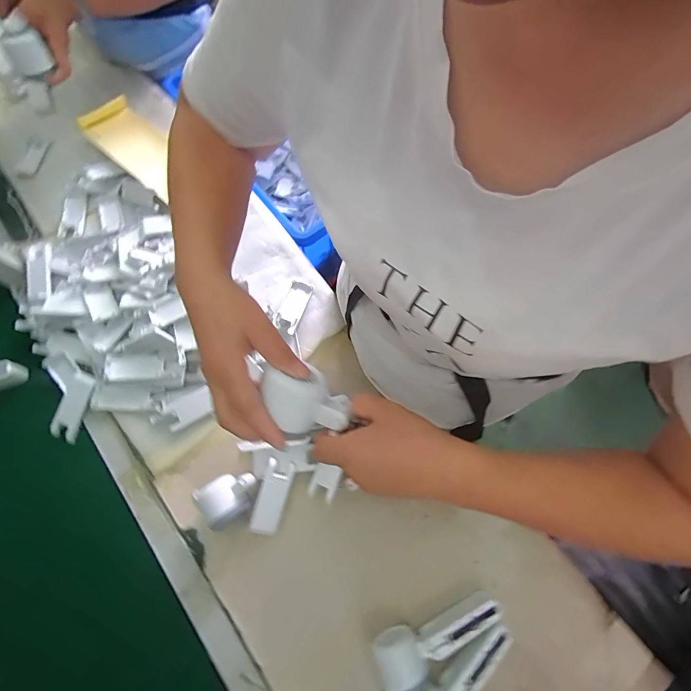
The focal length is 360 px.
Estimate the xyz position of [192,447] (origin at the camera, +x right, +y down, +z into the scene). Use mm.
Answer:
(-231, 154, 539)

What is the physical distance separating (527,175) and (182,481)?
55.7 cm

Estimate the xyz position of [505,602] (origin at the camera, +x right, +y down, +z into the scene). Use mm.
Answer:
(208, 334, 466)

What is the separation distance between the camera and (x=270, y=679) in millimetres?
448

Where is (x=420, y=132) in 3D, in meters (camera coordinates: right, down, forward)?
(0.041, -0.117, 0.197)

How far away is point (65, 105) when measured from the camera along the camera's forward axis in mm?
782

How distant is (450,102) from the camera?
0.576 ft

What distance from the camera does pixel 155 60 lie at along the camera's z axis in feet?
2.519

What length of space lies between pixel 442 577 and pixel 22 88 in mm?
1225

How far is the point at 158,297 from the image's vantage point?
57.3 centimetres

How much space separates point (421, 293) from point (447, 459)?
12.3 centimetres

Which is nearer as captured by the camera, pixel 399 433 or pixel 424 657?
pixel 399 433

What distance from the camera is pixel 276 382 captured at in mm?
284

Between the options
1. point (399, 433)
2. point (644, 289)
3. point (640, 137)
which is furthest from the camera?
point (399, 433)

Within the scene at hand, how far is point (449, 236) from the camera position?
0.693ft

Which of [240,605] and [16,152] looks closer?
[240,605]

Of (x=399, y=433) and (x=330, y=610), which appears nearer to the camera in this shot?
(x=399, y=433)

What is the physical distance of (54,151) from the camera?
75.3 centimetres

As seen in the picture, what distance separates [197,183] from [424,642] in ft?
1.856

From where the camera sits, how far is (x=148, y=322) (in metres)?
0.546

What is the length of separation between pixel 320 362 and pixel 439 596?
364mm

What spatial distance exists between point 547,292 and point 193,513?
528 mm

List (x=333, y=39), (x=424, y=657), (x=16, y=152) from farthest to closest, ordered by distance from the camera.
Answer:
(x=16, y=152) → (x=424, y=657) → (x=333, y=39)
